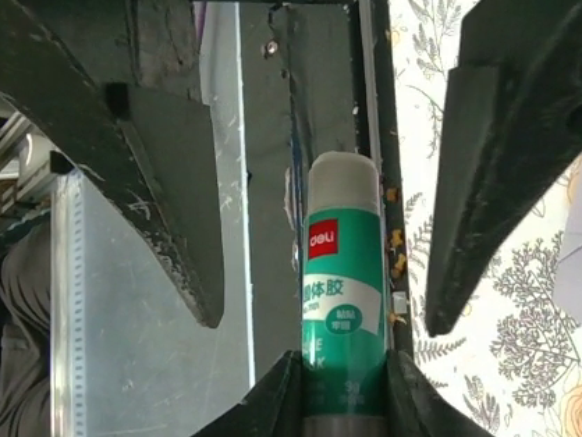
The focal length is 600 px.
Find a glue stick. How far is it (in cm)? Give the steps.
Pixel: (344, 311)
Endpoints: (302, 313), (386, 313)
Size in pixels = 386 − 302 = 84 px
True size ≈ 1.9 cm
Distance = focal length × true size / size in pixels = 600 × 1.9 / 84 = 13.6 cm
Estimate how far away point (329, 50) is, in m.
0.410
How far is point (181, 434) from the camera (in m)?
0.531
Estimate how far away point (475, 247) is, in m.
0.124
